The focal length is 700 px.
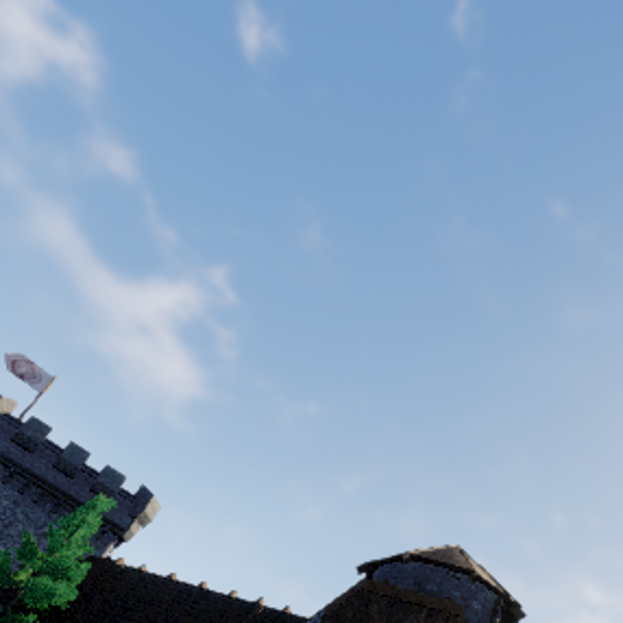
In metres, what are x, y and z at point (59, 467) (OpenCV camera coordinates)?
(-14.54, 9.75, 42.46)

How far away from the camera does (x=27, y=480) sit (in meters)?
41.7

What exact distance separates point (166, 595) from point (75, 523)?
4.42m

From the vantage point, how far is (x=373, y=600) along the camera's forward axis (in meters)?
19.0

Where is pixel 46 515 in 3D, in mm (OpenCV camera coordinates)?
(-15168, 12378, 41526)

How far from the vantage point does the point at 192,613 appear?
77.9ft

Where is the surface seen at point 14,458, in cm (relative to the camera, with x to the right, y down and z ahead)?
(-1670, 901, 4170)

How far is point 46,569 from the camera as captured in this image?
21.8 m

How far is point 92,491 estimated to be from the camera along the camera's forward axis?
140 ft

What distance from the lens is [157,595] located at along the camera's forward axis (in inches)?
975

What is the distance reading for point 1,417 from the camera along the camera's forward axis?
4247 cm

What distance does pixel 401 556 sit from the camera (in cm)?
2290

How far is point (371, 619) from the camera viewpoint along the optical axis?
1863 centimetres
